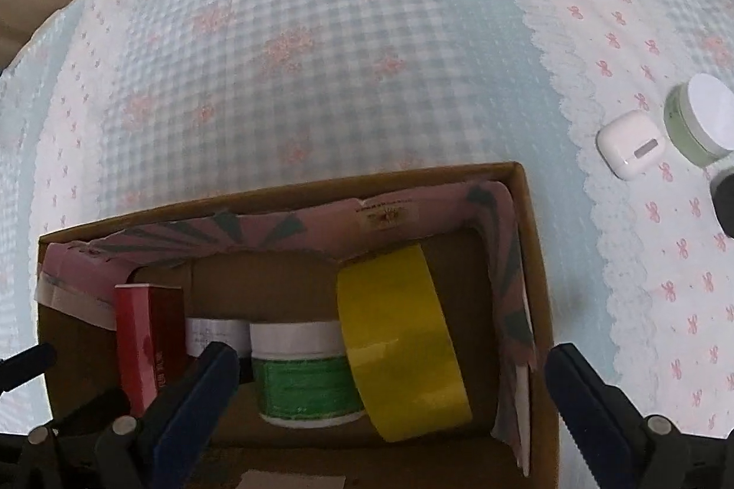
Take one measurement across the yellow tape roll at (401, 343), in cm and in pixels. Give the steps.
Physical size ≈ 4.1 cm
Edge pixels: (348, 360), (449, 333)
Size in pixels = sqrt((449 - 348)^2 + (360 - 333)^2) = 105 px
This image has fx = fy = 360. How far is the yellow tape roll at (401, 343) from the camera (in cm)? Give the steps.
Distance = focal length * physical size / size in pixels = 360 * 4.1 / 105 = 14.1 cm
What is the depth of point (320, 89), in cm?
24.9
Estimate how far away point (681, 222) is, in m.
0.201
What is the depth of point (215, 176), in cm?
25.2
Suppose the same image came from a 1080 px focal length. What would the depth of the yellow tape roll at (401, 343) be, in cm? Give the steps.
Distance = focal length * physical size / size in pixels = 1080 * 4.1 / 105 = 42.2 cm
